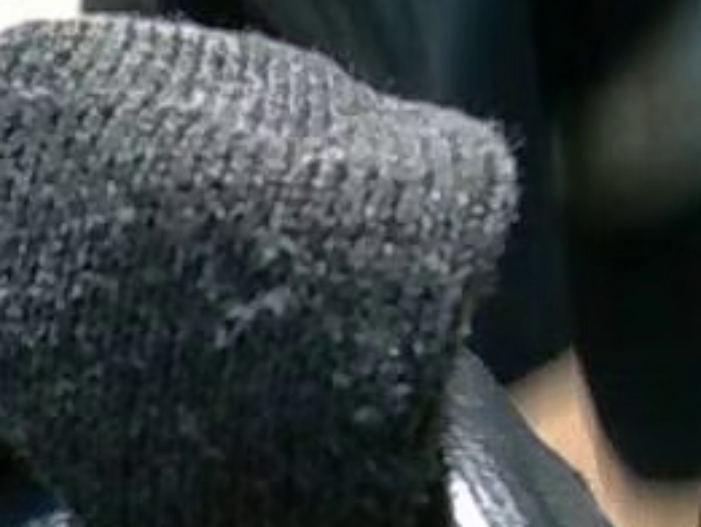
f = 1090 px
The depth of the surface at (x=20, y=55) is 0.064 m.
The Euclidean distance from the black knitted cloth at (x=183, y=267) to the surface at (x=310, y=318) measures 0.007 m.
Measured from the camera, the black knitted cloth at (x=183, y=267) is 0.057 m away.
